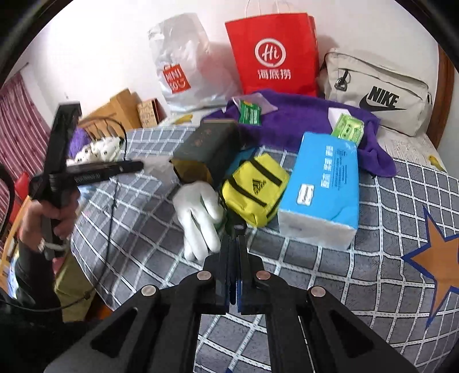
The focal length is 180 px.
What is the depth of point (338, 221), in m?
0.149
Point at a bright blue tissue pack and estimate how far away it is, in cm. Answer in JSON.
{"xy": [319, 203], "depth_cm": 16.3}
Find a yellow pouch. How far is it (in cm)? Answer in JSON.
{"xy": [254, 190], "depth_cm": 23.4}
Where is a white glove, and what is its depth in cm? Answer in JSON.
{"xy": [198, 210], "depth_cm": 21.9}
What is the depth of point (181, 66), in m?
0.382
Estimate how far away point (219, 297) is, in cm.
6.7
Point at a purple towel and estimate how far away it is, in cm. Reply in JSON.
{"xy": [300, 113], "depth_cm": 39.0}
